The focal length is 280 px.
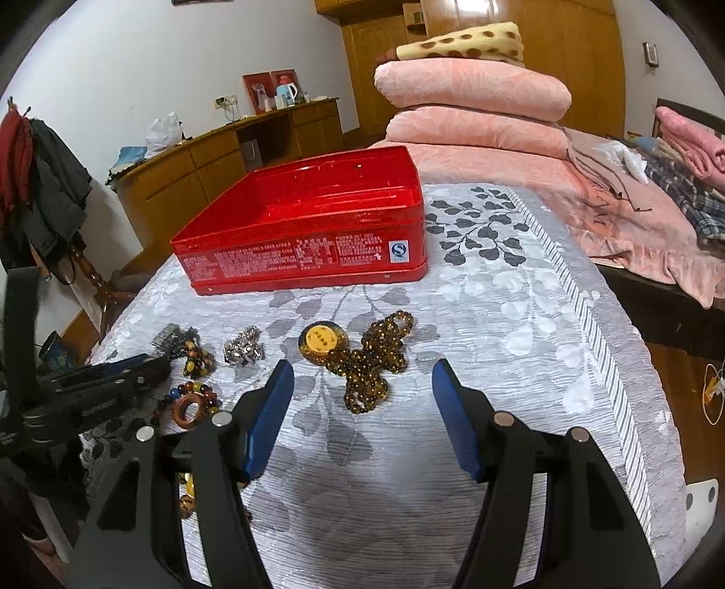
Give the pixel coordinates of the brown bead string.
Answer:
[372,363]

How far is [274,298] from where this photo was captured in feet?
0.796

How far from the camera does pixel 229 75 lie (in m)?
1.584

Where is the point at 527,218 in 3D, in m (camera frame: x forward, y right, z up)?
(0.284, 0.197, 0.095)

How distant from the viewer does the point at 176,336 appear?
0.681 feet

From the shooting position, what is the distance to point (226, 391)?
0.172 meters

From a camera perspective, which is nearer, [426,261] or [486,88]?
[426,261]

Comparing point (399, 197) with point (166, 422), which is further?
point (399, 197)

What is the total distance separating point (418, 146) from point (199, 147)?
4.286ft

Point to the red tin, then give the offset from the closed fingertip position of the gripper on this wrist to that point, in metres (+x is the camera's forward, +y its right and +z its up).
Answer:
(299, 258), offset (0.094, -0.054, 0.068)

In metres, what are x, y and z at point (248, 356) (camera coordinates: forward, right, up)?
(0.188, -0.084, -0.043)

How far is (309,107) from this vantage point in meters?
1.992

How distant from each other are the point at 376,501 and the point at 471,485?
48 mm

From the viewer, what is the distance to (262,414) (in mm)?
76

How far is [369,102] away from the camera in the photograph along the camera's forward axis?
3.199 metres

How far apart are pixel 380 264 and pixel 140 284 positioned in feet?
5.367

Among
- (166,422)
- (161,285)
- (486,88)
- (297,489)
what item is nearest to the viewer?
(297,489)

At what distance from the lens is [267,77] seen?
1.928m
